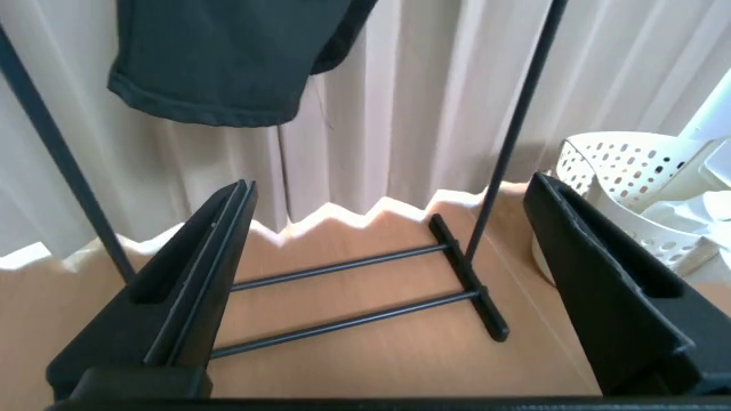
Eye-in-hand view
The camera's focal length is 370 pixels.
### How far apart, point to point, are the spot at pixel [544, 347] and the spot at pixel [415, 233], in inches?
17.8 in

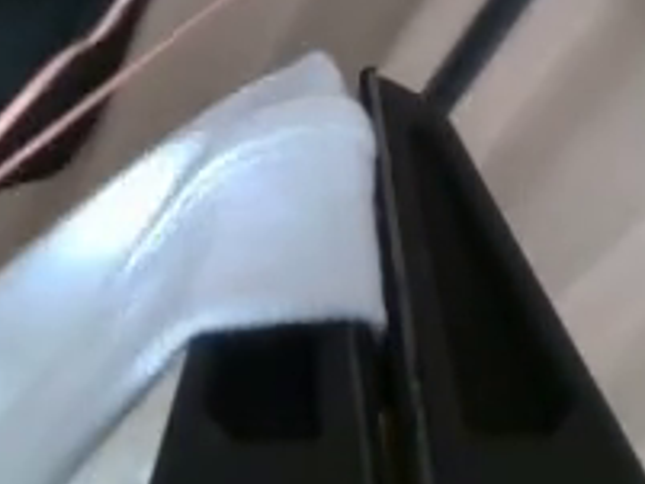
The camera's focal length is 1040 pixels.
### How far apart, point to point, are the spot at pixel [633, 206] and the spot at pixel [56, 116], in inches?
19.5 in

